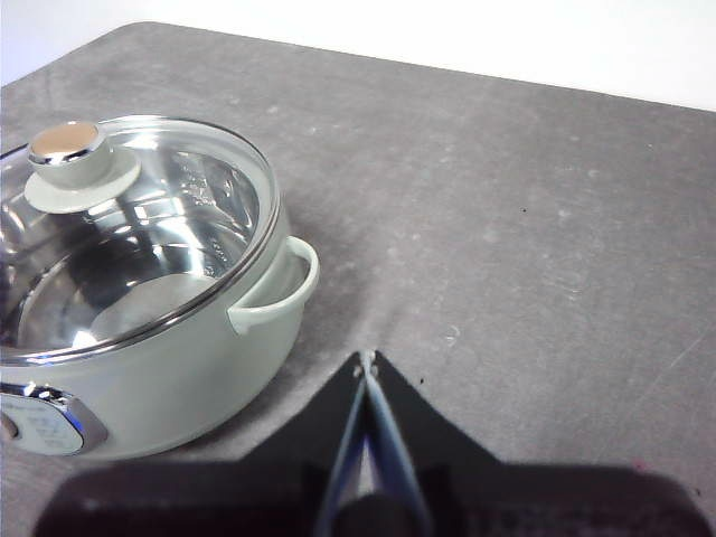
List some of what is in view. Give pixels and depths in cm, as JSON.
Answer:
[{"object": "pot", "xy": [168, 368], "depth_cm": 29.5}, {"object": "lid", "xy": [133, 225], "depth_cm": 43.8}]

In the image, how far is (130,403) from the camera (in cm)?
30.0

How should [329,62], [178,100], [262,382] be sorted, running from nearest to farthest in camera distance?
[262,382] → [178,100] → [329,62]

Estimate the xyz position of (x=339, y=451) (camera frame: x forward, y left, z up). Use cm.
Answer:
(8.4, 0.5, -3.1)

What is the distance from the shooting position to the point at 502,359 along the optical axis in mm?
406

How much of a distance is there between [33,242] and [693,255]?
57.4cm

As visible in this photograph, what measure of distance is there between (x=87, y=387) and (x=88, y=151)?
0.14 m

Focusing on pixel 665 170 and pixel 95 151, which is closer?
pixel 95 151

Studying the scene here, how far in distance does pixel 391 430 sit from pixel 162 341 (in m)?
0.22

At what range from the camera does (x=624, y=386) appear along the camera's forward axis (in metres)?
0.39

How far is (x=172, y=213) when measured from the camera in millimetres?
438

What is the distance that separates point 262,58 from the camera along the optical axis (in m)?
0.81

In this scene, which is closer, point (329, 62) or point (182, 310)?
point (182, 310)

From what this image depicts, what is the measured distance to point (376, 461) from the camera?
0.11 metres

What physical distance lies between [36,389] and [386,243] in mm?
318

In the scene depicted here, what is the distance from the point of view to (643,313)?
1.417 feet

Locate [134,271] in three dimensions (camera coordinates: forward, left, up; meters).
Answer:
(0.455, 0.209, -0.004)

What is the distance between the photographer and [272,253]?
0.33 meters
